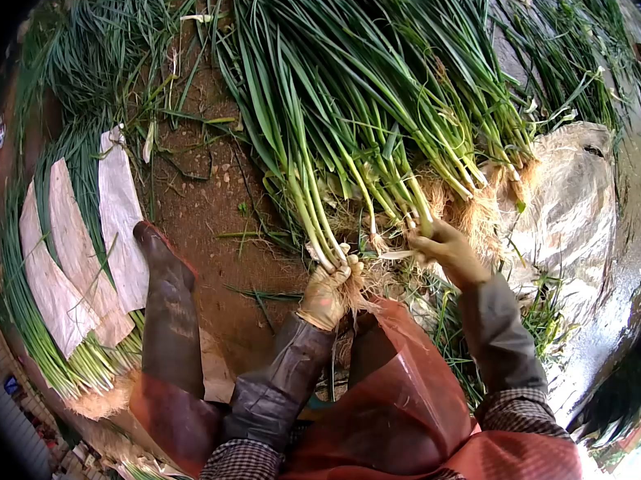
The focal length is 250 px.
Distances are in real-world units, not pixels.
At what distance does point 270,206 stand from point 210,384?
0.571 m

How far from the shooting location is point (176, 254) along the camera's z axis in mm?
582

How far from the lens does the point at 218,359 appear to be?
630mm

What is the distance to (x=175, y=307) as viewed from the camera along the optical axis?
0.465 m

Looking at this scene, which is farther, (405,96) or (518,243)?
(518,243)

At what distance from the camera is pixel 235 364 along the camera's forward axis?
66.2cm

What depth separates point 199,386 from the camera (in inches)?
14.47

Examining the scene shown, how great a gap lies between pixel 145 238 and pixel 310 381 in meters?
0.508

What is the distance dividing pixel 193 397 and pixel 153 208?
1.575 ft

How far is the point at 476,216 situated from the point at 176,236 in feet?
2.340

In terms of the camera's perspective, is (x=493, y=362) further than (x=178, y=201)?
No

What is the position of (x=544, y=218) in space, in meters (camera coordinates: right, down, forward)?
(0.618, -0.062, 0.490)

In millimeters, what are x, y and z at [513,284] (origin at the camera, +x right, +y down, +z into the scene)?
(520, 121, 525)

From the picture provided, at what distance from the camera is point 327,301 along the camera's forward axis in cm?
38.5

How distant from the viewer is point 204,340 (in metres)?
0.621

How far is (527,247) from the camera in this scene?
1.718 ft

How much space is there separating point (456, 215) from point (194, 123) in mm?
653

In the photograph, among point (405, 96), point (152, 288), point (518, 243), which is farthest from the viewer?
point (518, 243)

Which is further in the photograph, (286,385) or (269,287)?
(269,287)

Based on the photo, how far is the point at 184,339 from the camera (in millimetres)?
414

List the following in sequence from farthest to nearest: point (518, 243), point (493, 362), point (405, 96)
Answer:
point (518, 243) > point (405, 96) > point (493, 362)

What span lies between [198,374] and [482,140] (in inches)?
31.79

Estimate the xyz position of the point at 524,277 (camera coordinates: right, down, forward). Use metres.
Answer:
(0.570, 0.107, 0.532)
